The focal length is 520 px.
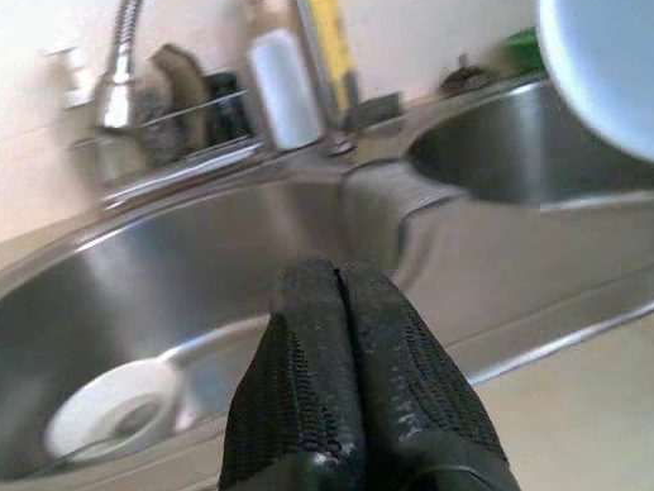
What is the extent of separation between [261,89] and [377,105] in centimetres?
15.0

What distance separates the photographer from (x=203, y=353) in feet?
1.778

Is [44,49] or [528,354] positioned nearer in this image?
[528,354]

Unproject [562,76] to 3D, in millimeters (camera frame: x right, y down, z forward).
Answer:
(96, -69, 213)

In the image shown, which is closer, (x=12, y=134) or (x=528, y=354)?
(x=528, y=354)

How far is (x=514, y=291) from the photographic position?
0.241 m

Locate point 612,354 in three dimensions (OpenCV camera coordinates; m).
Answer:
(0.100, 0.038, 0.186)

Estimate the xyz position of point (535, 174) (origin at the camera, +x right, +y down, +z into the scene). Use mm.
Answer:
(237, -82, 598)

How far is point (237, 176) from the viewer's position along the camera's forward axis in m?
0.560

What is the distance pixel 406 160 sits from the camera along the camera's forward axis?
476mm

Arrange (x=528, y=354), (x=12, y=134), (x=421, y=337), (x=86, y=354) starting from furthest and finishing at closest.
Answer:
(x=12, y=134)
(x=86, y=354)
(x=528, y=354)
(x=421, y=337)

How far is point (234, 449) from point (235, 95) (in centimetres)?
52.4

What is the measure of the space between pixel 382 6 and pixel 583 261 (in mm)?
477

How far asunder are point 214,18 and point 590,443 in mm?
565

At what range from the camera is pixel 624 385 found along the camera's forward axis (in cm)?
17.4

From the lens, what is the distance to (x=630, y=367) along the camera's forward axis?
0.180m

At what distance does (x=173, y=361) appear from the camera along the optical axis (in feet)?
1.736

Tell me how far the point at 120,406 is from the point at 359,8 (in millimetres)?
508

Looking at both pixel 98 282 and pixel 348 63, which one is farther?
pixel 348 63

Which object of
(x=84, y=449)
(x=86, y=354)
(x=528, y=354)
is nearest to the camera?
(x=528, y=354)

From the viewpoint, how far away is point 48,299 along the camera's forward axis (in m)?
0.471

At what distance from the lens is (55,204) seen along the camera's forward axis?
0.590m
